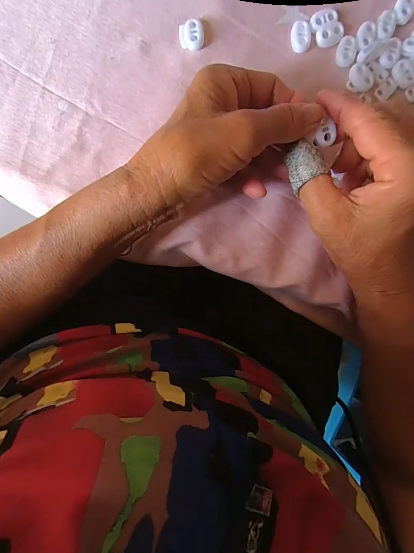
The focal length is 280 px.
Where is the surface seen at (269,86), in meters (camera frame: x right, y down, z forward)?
(0.042, -0.126, 0.183)

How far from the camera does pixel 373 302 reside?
199 millimetres

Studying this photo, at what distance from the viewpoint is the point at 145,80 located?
0.222 m

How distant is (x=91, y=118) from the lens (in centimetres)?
22.3

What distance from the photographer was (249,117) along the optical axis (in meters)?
0.151

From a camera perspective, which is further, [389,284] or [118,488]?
[389,284]

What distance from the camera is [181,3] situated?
21.8cm

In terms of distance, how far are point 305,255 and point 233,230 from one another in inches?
2.55

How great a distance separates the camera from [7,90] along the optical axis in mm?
218

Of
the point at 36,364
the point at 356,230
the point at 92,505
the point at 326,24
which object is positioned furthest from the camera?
the point at 326,24

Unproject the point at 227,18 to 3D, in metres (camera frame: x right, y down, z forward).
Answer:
(0.017, -0.205, 0.220)

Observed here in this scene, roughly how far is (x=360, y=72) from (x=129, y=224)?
21.9cm

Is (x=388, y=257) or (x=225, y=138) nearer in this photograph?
(x=225, y=138)

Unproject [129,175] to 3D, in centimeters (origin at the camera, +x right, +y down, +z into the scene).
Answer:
(-4.4, -5.7, 15.5)

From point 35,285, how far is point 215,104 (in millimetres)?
161

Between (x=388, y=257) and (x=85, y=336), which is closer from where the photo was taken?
(x=388, y=257)

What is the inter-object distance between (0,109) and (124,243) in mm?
154

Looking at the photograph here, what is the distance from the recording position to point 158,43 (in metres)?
0.221

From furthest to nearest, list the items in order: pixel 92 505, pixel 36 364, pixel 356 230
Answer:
pixel 36 364, pixel 356 230, pixel 92 505

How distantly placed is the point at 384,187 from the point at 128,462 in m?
0.196

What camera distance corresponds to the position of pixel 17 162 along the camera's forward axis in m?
0.224

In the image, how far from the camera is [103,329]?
0.204 m
